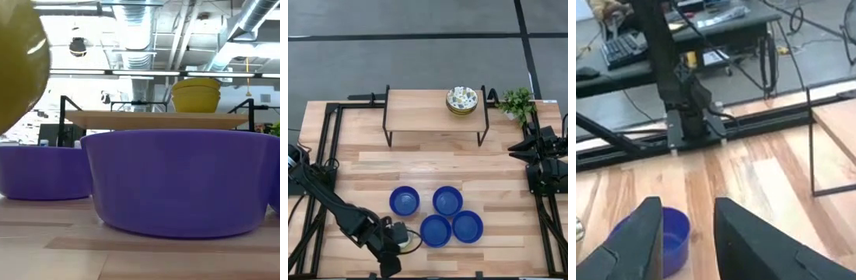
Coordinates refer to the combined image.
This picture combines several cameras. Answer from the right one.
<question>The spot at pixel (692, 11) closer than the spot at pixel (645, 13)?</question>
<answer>No</answer>
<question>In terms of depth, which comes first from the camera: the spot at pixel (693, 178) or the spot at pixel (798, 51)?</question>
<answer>The spot at pixel (693, 178)</answer>
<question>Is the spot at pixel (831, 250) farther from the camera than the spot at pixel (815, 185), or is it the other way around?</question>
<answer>The spot at pixel (815, 185)</answer>
